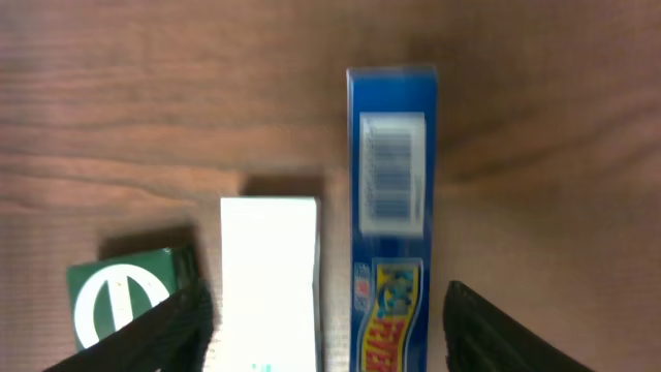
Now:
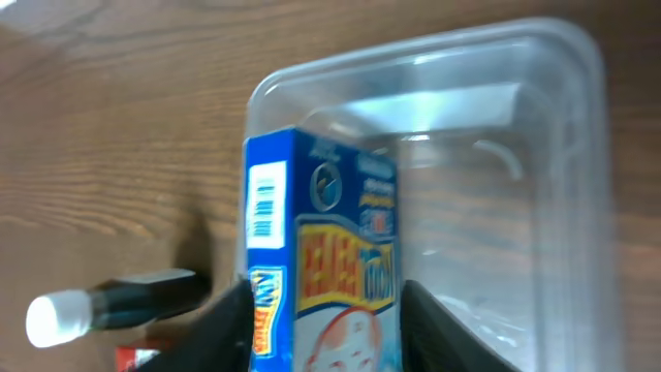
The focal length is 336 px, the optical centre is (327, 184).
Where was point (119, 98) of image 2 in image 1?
out of view
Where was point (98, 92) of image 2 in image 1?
out of view
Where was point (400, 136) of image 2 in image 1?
out of view
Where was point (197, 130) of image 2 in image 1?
out of view
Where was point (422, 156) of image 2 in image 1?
out of view
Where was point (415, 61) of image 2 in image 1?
out of view
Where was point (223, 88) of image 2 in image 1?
out of view
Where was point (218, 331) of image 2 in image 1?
on the gripper
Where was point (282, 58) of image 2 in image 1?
out of view
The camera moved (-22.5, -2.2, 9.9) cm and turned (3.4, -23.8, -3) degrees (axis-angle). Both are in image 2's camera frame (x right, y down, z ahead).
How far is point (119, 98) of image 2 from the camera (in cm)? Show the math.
Same point in image 1: out of view, so can't triangulate
Estimated depth ~ 37.6 cm
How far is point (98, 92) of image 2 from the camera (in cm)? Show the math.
Same point in image 1: out of view, so can't triangulate
Estimated depth ~ 39.6 cm
